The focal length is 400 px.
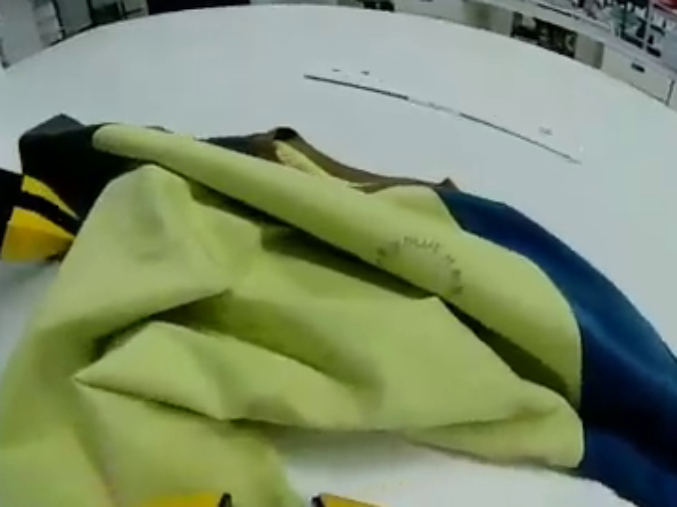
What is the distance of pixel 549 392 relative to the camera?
13.0 cm

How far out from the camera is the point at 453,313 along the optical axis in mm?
149

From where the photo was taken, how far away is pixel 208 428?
0.116 metres

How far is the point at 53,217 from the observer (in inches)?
7.91

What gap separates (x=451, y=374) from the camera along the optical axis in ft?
0.405

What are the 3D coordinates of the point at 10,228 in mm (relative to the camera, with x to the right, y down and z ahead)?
(-173, -20, 161)

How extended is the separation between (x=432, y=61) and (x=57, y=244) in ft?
1.638

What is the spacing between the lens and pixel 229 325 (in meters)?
0.139

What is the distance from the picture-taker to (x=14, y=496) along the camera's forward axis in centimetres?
8.9

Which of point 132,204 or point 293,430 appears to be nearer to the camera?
point 293,430

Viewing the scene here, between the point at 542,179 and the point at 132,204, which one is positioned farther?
the point at 542,179

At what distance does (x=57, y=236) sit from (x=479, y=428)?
0.762ft

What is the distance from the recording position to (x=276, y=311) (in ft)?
0.446

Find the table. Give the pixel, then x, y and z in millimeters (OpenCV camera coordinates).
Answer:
(447, 108), at (109, -141, 359)

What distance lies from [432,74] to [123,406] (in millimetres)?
471

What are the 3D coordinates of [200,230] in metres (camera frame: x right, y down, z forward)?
(-0.058, -0.011, 0.163)

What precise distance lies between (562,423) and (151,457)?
0.147m

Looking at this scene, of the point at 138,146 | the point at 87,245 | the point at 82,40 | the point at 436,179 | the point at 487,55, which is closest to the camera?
the point at 87,245
